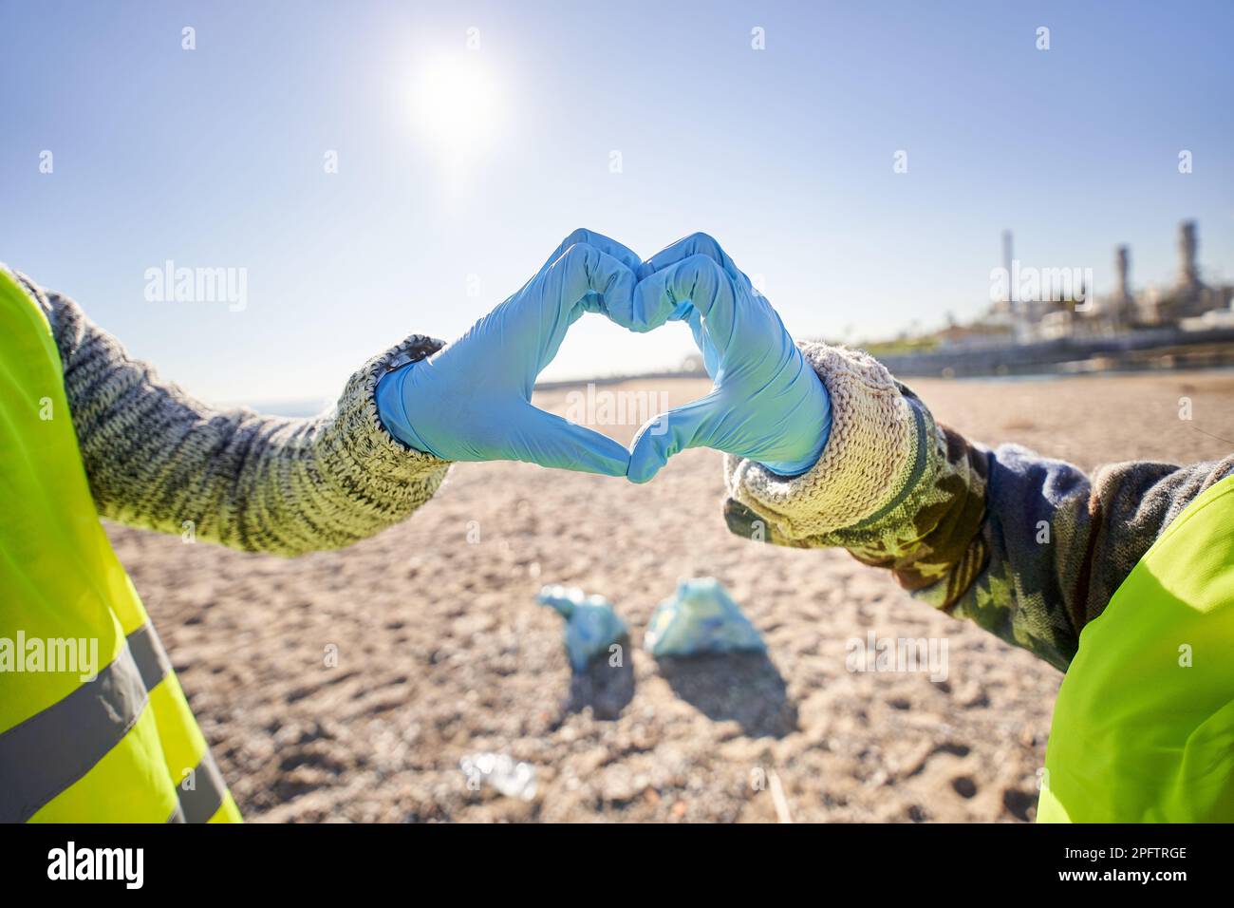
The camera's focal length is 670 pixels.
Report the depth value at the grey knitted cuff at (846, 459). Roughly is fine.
39 centimetres

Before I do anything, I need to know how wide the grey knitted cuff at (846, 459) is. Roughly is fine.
11 centimetres

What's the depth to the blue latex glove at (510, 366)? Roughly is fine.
41 centimetres

